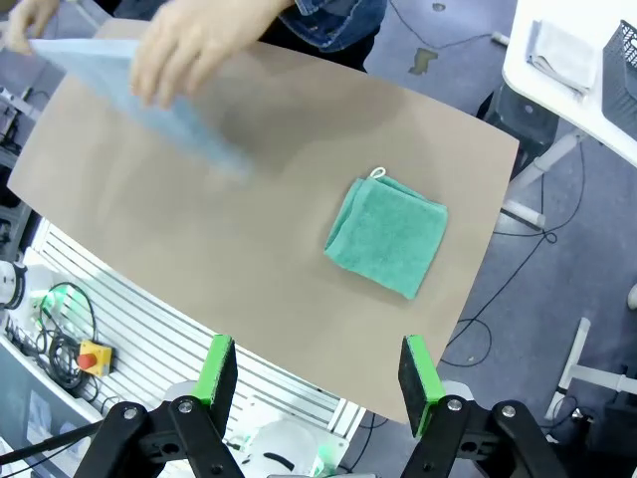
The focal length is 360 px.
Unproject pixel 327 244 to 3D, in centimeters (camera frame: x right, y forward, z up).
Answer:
(1.3, 61.2, 0.4)

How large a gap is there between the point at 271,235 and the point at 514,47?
72.4 cm

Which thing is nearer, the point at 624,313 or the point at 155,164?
the point at 155,164

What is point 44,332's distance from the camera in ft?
2.49

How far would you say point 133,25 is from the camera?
2.628 feet

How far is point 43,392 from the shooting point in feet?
2.37

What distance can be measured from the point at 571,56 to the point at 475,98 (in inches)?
38.96

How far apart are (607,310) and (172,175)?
1.89 meters

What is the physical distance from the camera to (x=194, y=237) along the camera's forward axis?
26.39 inches

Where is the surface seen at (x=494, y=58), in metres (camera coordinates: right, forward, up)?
(0.956, 1.635, 1.035)

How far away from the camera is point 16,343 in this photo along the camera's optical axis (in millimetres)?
794

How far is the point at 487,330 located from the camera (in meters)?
1.42

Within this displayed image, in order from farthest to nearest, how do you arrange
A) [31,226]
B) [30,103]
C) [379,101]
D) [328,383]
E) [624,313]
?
[30,103] → [31,226] → [624,313] → [379,101] → [328,383]

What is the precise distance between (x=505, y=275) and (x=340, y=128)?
114.1 cm

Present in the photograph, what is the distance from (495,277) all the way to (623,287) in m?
0.78

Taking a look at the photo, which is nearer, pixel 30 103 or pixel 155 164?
pixel 155 164

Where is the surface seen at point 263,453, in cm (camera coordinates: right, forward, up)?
(-10.0, 55.9, -36.4)

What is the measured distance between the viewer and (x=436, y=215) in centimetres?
61.2

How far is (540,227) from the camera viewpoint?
1442 millimetres

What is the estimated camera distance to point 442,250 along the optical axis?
0.63 metres

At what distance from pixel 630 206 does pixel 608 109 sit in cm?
126.7

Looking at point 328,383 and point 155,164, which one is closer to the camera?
point 328,383

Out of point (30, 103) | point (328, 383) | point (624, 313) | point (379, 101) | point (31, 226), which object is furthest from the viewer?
point (30, 103)
